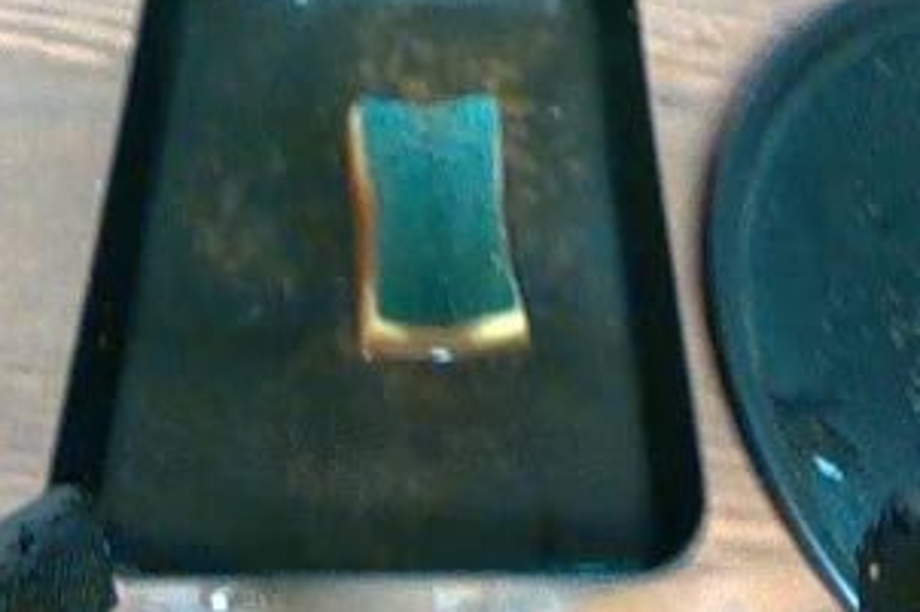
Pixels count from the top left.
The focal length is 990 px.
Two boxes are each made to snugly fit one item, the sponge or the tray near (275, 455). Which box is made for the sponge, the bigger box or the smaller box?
the smaller box
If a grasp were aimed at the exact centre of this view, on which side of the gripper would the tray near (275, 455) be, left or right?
left
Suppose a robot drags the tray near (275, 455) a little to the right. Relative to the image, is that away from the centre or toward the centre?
toward the centre
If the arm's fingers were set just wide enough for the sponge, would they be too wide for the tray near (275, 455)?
no
